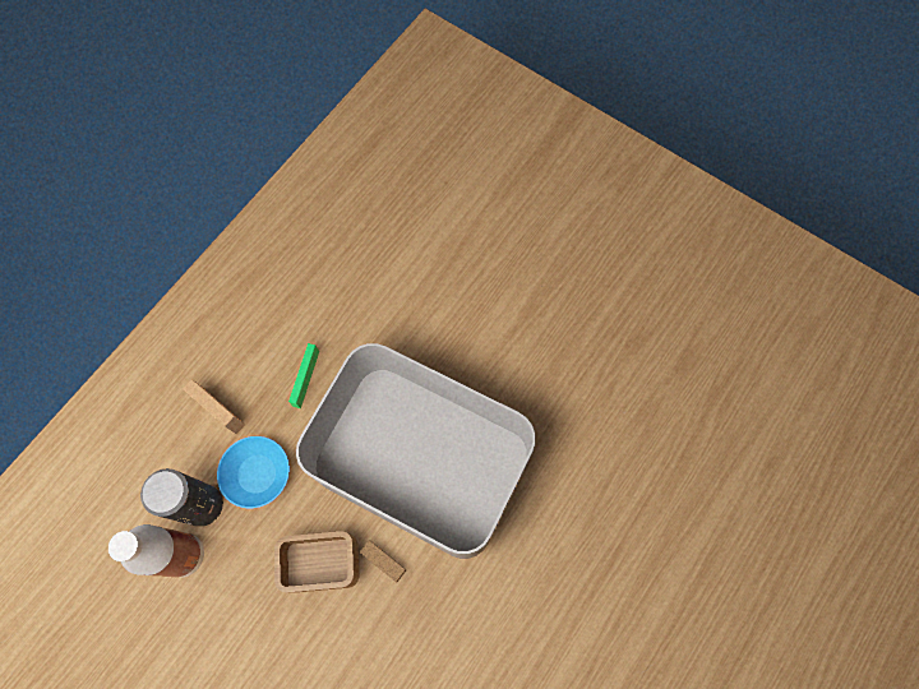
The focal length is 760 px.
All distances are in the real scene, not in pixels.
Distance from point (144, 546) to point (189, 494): 7.2 centimeters
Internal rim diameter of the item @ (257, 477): 8.7 centimeters
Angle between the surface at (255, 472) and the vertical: 90 degrees
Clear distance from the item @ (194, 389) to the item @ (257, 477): 1.6 centimeters
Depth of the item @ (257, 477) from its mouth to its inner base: 1.8 centimeters
